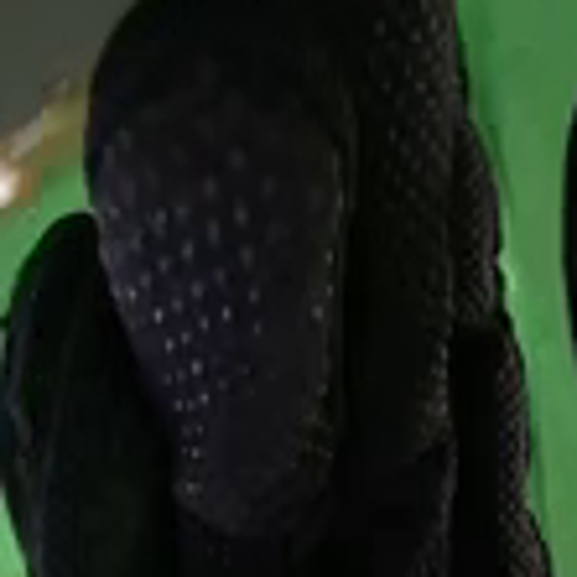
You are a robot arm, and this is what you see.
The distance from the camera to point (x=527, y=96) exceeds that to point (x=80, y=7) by 1.0 metres.
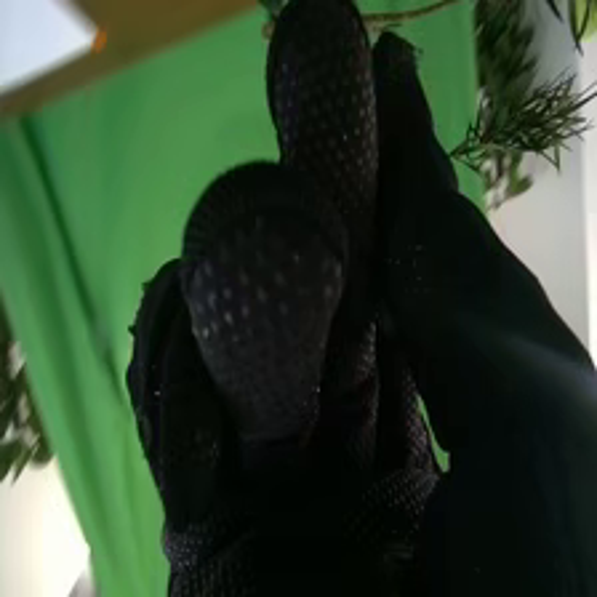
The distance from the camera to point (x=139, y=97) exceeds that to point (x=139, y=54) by 0.8 metres.
